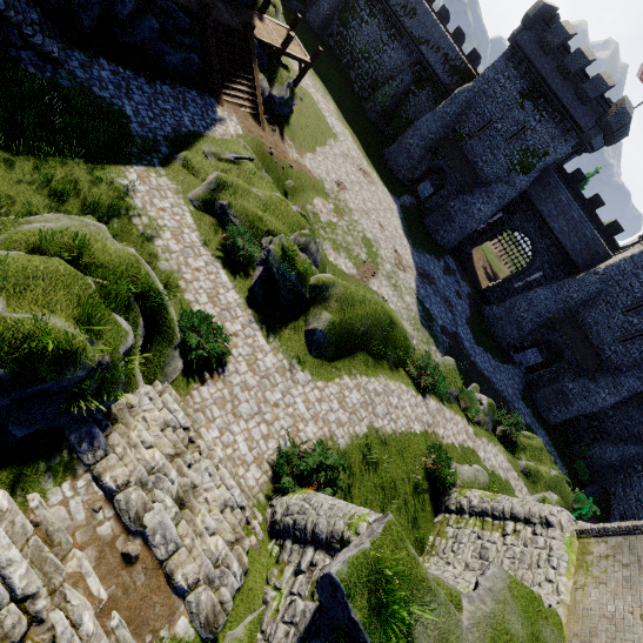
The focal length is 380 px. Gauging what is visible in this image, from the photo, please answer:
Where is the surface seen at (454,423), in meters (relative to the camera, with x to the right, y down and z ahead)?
(7.05, 5.40, 20.43)

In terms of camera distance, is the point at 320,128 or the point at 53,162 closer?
the point at 53,162

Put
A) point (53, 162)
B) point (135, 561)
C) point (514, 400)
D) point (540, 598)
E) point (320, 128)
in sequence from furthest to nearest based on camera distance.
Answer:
1. point (514, 400)
2. point (320, 128)
3. point (53, 162)
4. point (540, 598)
5. point (135, 561)

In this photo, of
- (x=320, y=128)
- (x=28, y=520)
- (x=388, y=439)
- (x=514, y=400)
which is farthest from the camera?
(x=514, y=400)

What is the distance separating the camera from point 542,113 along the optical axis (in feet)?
101

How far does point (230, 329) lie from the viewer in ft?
42.9

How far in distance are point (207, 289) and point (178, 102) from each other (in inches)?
415

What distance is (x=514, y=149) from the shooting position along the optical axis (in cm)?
3260

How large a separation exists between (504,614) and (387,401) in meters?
8.16

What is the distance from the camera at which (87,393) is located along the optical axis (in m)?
7.06

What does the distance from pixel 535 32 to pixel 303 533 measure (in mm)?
38698

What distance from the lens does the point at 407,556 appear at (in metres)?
7.79

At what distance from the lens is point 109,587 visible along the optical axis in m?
6.49

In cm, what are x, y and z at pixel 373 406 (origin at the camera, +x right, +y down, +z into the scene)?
(210, 342, 1558)

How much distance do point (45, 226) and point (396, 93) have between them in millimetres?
40787

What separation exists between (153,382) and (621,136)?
43472mm

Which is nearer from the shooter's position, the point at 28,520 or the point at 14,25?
the point at 28,520

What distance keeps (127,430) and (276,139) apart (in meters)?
21.2

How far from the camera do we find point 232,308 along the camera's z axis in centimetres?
1358

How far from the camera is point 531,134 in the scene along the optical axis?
31530 millimetres

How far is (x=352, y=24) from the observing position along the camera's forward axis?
135 feet

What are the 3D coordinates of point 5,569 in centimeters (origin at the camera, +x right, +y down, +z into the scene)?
(-446, 348, 545)

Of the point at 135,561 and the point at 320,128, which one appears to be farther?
the point at 320,128
